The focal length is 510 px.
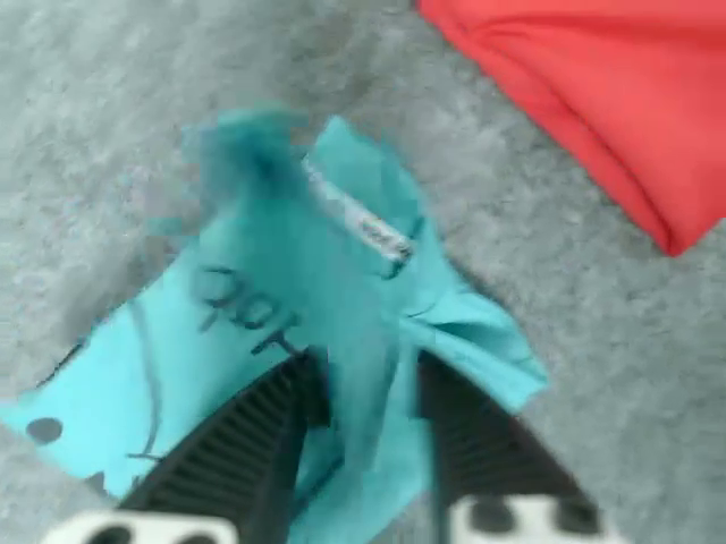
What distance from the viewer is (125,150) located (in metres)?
0.164

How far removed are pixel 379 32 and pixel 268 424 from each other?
0.382ft

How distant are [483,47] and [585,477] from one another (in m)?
0.154

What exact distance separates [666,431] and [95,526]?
18.7cm

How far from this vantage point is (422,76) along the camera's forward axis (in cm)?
15.7

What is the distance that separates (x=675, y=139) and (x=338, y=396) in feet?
0.414

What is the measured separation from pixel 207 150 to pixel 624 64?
12.8cm

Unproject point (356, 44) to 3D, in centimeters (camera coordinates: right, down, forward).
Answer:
(0.1, -6.7, 15.5)

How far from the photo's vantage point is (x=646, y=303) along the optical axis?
174 millimetres

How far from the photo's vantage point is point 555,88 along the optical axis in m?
0.155

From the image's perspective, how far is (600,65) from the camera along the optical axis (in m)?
0.153

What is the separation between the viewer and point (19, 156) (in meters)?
0.166

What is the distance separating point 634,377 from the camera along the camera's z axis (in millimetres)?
180

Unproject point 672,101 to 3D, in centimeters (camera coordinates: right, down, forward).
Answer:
(9.5, -4.9, 15.4)

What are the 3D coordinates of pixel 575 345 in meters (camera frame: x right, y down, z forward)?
(0.077, 0.027, 0.177)

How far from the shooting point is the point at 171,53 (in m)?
0.157

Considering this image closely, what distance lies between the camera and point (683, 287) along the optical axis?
0.172 metres
